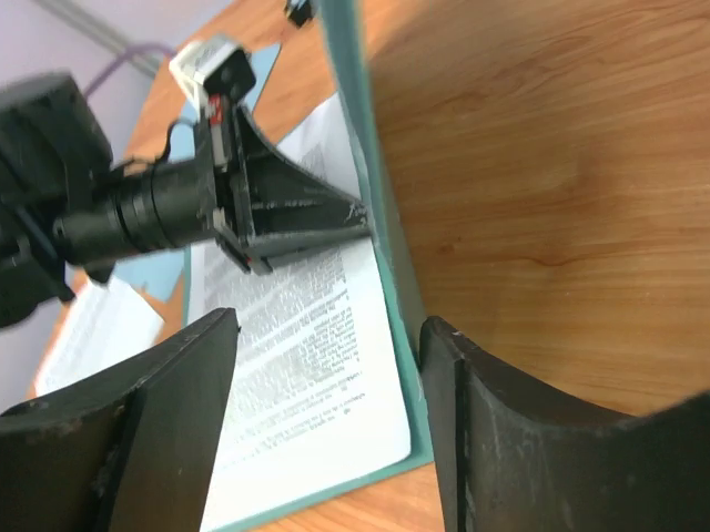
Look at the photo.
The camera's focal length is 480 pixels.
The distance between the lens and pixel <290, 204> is 289 mm.
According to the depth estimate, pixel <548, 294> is 212 mm from the camera.
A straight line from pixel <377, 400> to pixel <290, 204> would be 126 mm long.
